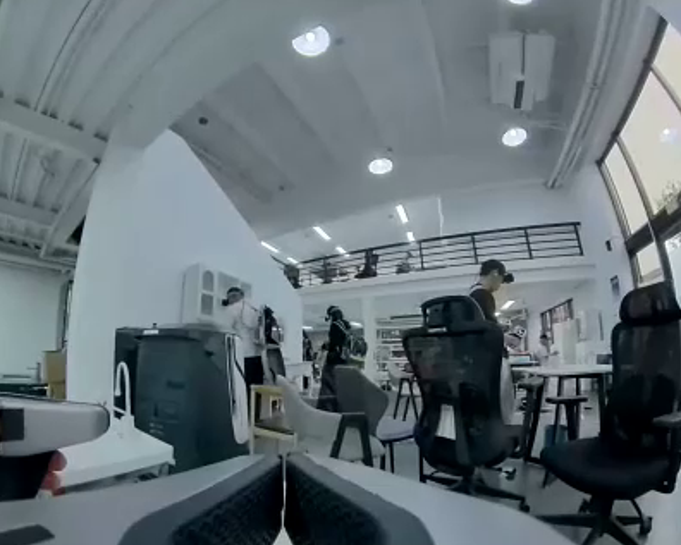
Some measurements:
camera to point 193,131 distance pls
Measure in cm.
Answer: 520.4 cm
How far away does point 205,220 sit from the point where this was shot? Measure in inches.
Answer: 127.3 in
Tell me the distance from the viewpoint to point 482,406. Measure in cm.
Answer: 102.3 cm
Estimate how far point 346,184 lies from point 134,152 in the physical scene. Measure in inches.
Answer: 234.2 in
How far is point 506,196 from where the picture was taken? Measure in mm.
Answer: 5819 mm
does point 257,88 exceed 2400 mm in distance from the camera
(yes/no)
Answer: yes
